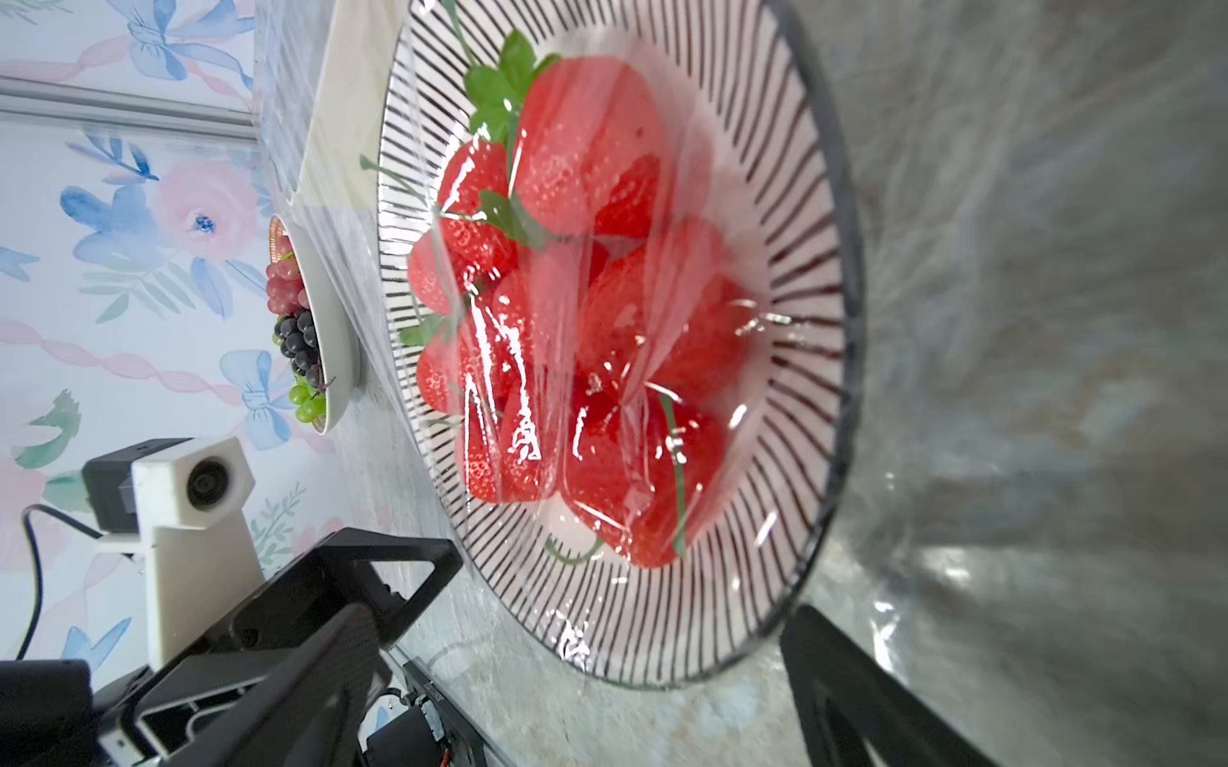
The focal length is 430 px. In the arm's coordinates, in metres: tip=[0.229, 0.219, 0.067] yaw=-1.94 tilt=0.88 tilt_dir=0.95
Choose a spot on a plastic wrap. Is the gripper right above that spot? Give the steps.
Plastic wrap: at (597, 371)
Where the gripper would land: (691, 558)
Offset right in the picture: about -0.025 m
Offset up in the picture: about 0.046 m
Picture right, in the arm's axes = (cos(yaw), sin(yaw)) = (cos(-1.94), sin(-1.94)) = (-0.361, -0.933)
Picture up, in the arm's axes = (-sin(yaw), cos(yaw)) = (0.933, -0.361)
Move = offset right * picture right + offset up * picture up = -0.025 * (-0.361, -0.933) + 0.046 * (0.933, -0.361) = (0.052, 0.007) m
New position = tip + move = (0.229, 0.219) + (0.052, 0.007) = (0.281, 0.226) m
Distance to move = sqrt(0.052^2 + 0.007^2) = 0.052 m
Lined up (within 0.02 m)? 0.052 >= 0.02, so no
